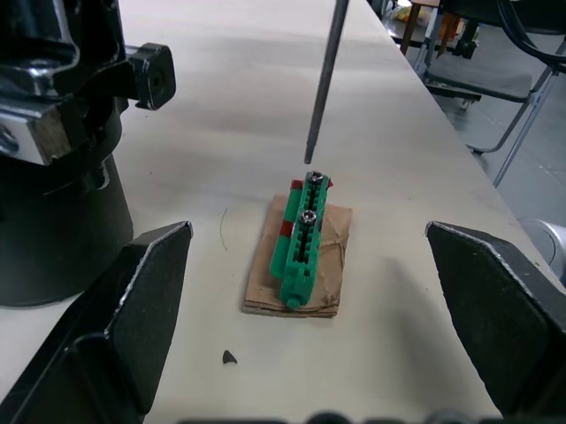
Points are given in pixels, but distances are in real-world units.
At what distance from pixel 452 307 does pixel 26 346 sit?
10.8 centimetres

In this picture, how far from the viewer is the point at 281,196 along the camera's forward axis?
0.440 ft

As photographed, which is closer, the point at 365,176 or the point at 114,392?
the point at 114,392

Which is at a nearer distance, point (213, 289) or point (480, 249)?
point (480, 249)

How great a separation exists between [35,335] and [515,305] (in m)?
0.11

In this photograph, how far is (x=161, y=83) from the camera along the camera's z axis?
0.08 metres

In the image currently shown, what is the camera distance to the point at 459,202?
0.15 metres

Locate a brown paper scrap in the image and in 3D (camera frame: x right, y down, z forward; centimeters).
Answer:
[332, 256], at (1.6, 1.5, 11.2)

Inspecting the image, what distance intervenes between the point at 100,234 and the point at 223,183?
0.06m

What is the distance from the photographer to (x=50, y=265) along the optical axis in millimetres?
89

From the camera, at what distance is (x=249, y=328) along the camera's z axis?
0.10 metres

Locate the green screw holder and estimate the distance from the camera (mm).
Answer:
[302, 238], 106 mm

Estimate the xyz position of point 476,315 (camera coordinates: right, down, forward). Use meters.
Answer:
(0.043, 0.023, 0.075)

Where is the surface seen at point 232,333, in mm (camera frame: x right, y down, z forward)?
(-14, 34, 95)

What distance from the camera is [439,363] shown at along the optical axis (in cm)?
9.2

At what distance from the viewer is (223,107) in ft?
0.63

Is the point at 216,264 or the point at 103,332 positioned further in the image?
the point at 216,264

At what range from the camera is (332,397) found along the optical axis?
0.08m

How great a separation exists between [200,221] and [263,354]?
54 millimetres
